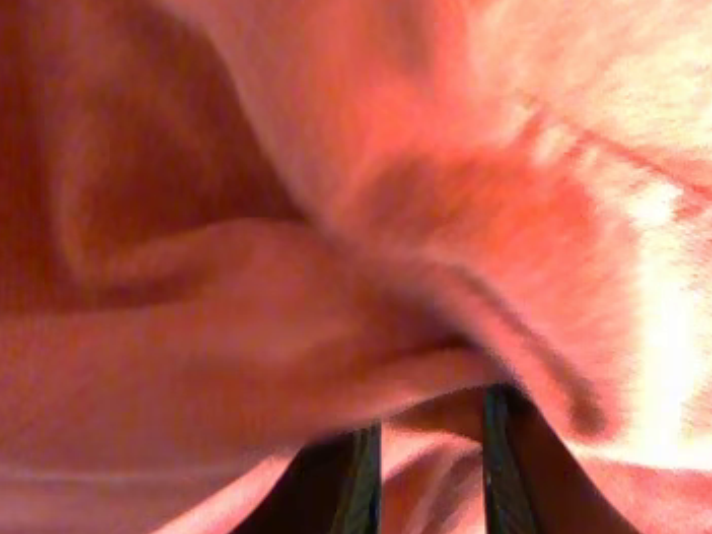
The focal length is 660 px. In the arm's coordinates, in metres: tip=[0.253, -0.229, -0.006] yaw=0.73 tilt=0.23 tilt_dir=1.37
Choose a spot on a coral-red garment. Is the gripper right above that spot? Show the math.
Coral-red garment: at (589, 120)
Spot straight below the gripper: (421, 412)
Gap right in the picture ≈ 0.026 m
Gap up in the picture ≈ 0.043 m
Picture right, in the arm's axes = (cos(yaw), sin(yaw)) = (cos(0.73), sin(0.73)) = (0.745, 0.667)
Picture up, in the arm's axes = (-sin(yaw), cos(yaw)) = (-0.667, 0.745)
Move = gap right × picture right + gap up × picture up = 0.026 × (0.745, 0.667) + 0.043 × (-0.667, 0.745) = (-0.009, 0.049) m
Goal = tip + move = (0.253, -0.229) + (-0.009, 0.049) = (0.244, -0.180) m
Distance to move = √((-0.009)² + 0.049²) = 0.050 m
Lined up (within 0.02 m)? 0.050 ≥ 0.02, so no
